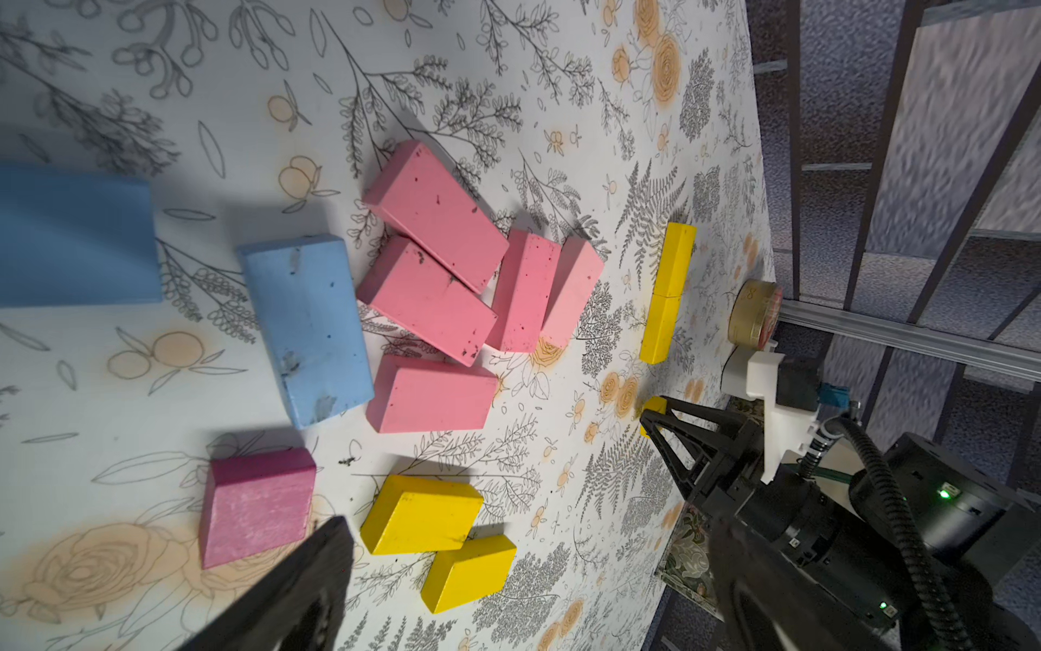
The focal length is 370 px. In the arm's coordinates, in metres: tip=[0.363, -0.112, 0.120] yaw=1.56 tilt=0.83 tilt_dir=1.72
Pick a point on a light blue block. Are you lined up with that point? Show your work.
Light blue block: at (298, 272)
Spot straight below the gripper: (374, 405)
Offset right in the image ≈ -0.018 m
Offset up in the image ≈ 0.055 m
Image right, in the arm's axes = (cos(yaw), sin(yaw)) = (cos(1.56), sin(1.56)) = (0.011, 1.000)
Image up, in the arm's axes = (-sin(yaw), cos(yaw)) = (-1.000, 0.011)
Move = offset right × image right + offset up × image up = -0.018 × (0.011, 1.000) + 0.055 × (-1.000, 0.011) = (-0.055, -0.017) m
Goal = tip + move = (0.363, -0.112) + (-0.055, -0.017) = (0.308, -0.129) m
Length of the move = √((-0.055)² + (-0.017)²) = 0.058 m
Lined up (within 0.02 m)? 0.058 ≥ 0.02, so no
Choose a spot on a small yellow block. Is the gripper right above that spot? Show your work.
Small yellow block: at (678, 249)
Spot straight below the gripper: (374, 405)
Offset right in the image ≈ 0.268 m
Offset up in the image ≈ 0.028 m
Image right, in the arm's axes = (cos(yaw), sin(yaw)) = (cos(1.56), sin(1.56)) = (0.011, 1.000)
Image up, in the arm's axes = (-sin(yaw), cos(yaw)) = (-1.000, 0.011)
Move = offset right × image right + offset up × image up = 0.268 × (0.011, 1.000) + 0.028 × (-1.000, 0.011) = (-0.025, 0.268) m
Goal = tip + move = (0.363, -0.112) + (-0.025, 0.268) = (0.338, 0.156) m
Length of the move = √((-0.025)² + 0.268²) = 0.269 m
Lined up (within 0.02 m)? 0.269 ≥ 0.02, so no
